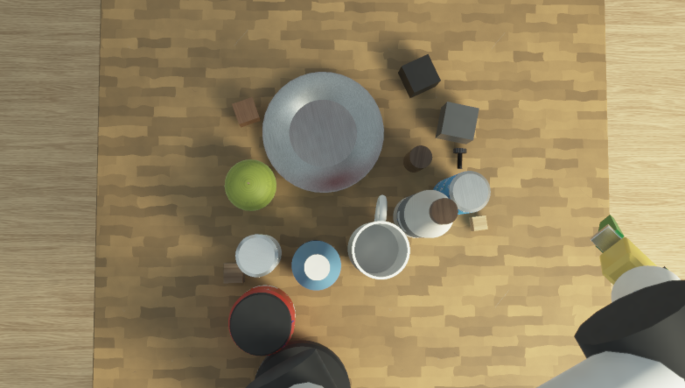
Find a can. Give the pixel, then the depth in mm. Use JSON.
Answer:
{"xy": [466, 191], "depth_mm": 903}

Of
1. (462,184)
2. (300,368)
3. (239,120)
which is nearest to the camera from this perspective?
(300,368)

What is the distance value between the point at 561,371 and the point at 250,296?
464 millimetres

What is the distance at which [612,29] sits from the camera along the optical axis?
176.2 cm

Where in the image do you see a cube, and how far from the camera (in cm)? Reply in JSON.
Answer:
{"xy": [419, 75], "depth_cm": 100.2}

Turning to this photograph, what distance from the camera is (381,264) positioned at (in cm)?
102.2

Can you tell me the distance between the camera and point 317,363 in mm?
869

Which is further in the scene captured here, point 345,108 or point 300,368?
point 345,108

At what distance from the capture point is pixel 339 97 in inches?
40.52

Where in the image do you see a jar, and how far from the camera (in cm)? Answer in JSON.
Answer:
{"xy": [262, 320], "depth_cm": 90.9}

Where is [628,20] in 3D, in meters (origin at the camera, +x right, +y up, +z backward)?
(0.703, 0.426, -1.765)

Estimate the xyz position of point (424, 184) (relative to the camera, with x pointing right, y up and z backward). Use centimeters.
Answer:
(11.9, 1.4, -103.6)

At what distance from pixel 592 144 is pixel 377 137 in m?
0.318

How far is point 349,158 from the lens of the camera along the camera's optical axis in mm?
1027

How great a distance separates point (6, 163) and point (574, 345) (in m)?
1.321

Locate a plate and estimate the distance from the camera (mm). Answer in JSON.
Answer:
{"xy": [323, 132], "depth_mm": 1029}

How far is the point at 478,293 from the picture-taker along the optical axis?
1.031 metres

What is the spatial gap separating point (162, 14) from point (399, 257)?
0.488 metres

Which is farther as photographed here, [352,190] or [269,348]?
[352,190]

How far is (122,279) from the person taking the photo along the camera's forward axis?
1006 mm

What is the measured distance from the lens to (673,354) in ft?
1.713
